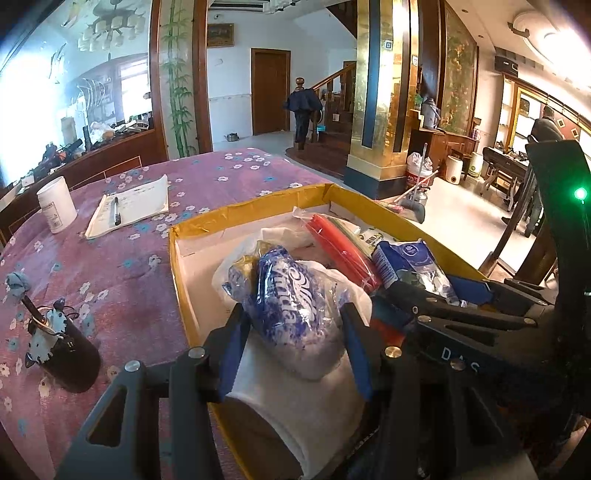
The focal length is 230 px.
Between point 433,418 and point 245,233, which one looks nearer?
point 433,418

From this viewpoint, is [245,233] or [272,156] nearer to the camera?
[245,233]

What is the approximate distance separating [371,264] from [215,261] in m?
0.16

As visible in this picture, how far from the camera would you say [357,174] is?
213.7 cm

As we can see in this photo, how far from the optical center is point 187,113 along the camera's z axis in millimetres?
1013

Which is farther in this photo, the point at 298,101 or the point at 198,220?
the point at 298,101

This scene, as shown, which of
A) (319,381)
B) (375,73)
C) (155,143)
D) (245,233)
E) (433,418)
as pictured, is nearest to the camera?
(433,418)

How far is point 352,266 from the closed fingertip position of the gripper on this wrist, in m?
0.07

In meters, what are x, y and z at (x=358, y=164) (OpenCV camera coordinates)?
(0.624, -0.841, 2.075)

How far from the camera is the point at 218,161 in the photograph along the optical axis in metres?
0.55

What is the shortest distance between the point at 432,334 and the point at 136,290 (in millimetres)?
260

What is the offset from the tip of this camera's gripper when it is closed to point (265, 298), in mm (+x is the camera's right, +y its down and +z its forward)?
(-13, -12, -28)

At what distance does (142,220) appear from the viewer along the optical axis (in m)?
0.32

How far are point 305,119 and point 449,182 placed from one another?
233.7 cm

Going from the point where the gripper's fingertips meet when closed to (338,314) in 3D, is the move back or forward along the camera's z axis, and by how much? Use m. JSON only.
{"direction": "back", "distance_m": 0.020}

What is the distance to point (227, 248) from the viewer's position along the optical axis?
0.26 meters

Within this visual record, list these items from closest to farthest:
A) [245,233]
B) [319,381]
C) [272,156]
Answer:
[319,381] < [245,233] < [272,156]

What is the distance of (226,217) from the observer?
0.25 m

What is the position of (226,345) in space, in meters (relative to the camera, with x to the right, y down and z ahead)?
(-0.027, 0.037, 0.080)

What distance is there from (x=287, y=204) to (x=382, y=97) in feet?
6.26

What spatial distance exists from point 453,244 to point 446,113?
88.16 inches

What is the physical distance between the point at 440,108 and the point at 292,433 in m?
3.37

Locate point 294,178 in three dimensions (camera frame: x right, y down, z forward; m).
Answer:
(-0.001, -0.140, 0.433)

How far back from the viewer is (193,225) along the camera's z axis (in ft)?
0.76

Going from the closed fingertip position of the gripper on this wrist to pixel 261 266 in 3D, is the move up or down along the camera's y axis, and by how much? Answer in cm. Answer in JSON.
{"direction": "up", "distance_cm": 2.6}

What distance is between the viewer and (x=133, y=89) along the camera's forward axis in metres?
0.73

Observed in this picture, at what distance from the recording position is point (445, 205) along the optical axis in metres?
2.12
